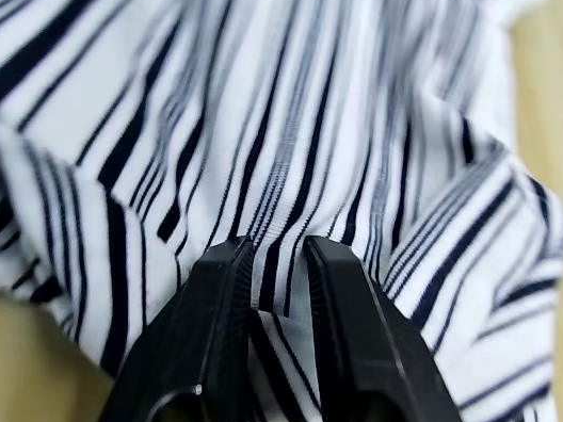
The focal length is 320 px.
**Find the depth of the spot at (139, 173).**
Depth: 10 centimetres.

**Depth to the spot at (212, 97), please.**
About 11 centimetres.

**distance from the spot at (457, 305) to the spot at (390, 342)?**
Close to 6 centimetres.

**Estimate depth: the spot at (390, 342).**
The camera is 6 centimetres from the spot at (390, 342).

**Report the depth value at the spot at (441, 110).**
It's roughly 12 centimetres from the lens.

